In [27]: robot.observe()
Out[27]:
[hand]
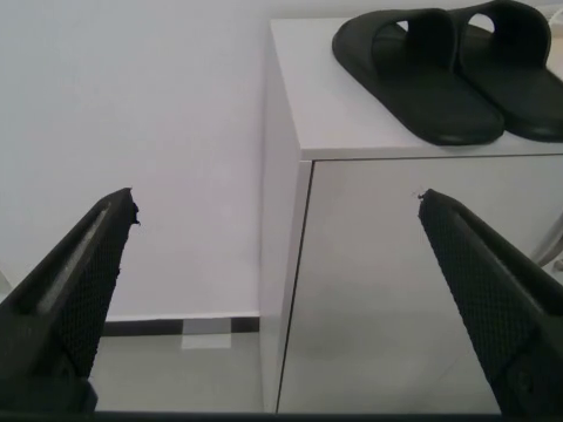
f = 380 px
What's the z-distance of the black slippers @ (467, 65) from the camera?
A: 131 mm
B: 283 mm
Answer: B: 283 mm
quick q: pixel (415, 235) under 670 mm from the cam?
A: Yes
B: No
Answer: A: Yes
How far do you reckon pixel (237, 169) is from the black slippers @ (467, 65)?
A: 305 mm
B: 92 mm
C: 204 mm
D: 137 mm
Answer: A: 305 mm
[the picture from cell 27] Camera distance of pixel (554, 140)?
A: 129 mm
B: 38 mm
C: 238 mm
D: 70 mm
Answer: C: 238 mm
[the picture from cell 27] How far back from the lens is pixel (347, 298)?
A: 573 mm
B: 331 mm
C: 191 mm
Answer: B: 331 mm
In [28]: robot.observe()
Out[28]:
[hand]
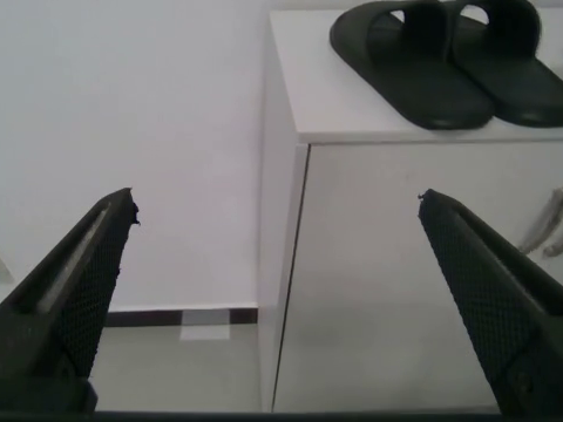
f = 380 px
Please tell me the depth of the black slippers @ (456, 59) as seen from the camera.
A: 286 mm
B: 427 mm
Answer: A: 286 mm
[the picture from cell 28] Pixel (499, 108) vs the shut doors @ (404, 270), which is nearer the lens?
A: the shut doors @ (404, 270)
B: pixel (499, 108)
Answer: B: pixel (499, 108)
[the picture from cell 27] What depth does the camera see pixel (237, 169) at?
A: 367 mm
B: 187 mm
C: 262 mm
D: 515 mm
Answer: D: 515 mm
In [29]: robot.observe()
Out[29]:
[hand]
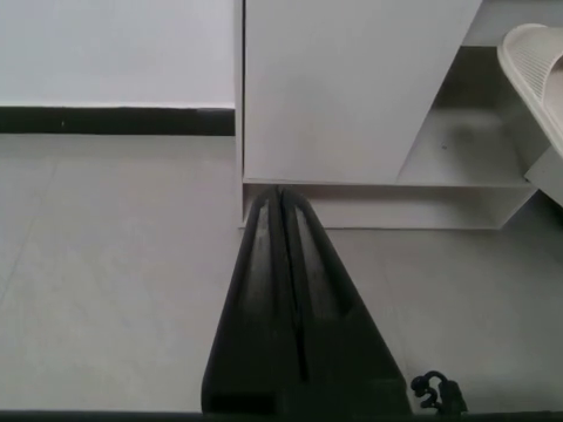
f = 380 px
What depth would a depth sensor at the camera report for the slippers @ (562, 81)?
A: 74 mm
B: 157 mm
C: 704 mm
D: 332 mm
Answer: D: 332 mm
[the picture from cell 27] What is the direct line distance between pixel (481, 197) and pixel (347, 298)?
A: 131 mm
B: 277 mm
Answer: A: 131 mm
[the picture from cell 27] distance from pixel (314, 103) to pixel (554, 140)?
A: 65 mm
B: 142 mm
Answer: B: 142 mm
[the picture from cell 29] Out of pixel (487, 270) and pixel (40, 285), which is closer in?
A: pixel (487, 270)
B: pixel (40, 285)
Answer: B: pixel (40, 285)
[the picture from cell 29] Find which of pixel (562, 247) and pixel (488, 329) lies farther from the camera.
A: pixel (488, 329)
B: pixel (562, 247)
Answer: B: pixel (562, 247)
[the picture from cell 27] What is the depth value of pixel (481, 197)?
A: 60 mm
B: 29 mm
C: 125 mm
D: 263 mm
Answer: D: 263 mm
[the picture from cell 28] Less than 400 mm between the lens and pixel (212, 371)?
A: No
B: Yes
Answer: A: No
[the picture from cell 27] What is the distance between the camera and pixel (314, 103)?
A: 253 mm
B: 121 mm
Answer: A: 253 mm
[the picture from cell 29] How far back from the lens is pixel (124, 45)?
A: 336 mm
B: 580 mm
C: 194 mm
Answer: B: 580 mm
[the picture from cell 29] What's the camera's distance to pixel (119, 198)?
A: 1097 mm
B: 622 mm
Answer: B: 622 mm
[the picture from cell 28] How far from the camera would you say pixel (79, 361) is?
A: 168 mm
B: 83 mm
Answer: B: 83 mm
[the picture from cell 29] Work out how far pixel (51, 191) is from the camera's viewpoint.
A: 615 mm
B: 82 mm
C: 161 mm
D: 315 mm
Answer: A: 615 mm
